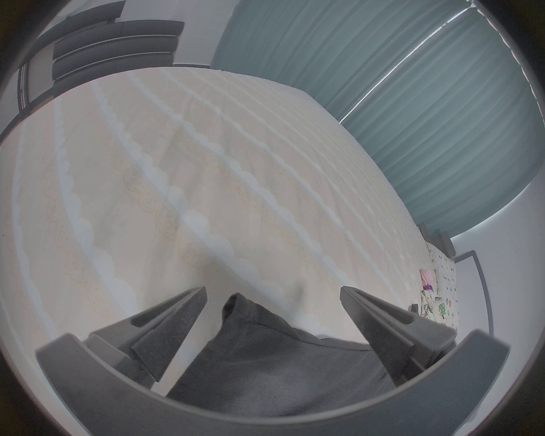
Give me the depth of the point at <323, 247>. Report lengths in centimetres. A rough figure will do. 18 centimetres
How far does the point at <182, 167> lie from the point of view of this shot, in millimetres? 130 millimetres
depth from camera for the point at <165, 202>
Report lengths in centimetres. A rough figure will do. 11 centimetres
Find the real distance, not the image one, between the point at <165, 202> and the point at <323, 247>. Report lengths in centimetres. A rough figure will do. 18 centimetres
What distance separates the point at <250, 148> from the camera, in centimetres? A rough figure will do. 20 centimetres
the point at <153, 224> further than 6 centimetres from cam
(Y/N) Y
